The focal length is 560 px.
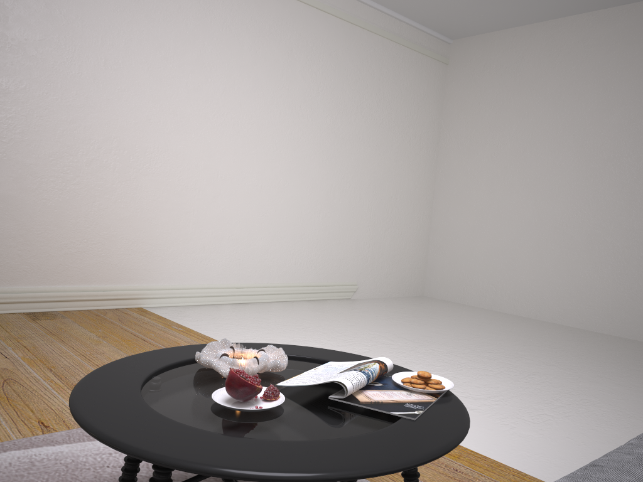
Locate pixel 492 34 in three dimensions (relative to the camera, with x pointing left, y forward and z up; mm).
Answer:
(-1736, 6492, 2415)

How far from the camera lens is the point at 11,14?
3733 mm

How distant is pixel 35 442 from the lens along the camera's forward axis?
6.29 ft

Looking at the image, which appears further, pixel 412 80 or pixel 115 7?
pixel 412 80

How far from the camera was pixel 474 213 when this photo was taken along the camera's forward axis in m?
6.58

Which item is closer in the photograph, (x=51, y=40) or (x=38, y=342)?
(x=38, y=342)

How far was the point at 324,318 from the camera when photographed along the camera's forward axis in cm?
487

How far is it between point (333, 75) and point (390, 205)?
5.36ft

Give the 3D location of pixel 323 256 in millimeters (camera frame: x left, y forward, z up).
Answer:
(211, 5846, -155)

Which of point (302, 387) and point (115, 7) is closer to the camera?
point (302, 387)

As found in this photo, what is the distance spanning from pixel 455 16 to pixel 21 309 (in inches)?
201

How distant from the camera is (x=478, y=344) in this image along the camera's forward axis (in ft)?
14.4

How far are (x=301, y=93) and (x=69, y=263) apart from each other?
264 cm

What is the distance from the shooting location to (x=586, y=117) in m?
5.65

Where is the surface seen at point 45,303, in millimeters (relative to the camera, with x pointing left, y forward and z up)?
(2160, 4030, -448)

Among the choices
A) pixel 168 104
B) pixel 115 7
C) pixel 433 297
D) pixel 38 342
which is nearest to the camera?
pixel 38 342

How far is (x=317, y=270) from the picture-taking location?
581 cm

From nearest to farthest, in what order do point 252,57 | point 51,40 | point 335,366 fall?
1. point 335,366
2. point 51,40
3. point 252,57

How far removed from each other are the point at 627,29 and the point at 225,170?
409cm

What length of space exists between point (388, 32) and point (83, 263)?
401 centimetres

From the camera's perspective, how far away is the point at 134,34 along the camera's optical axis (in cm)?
430

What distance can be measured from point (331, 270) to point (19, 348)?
333cm

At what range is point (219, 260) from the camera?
16.4 feet
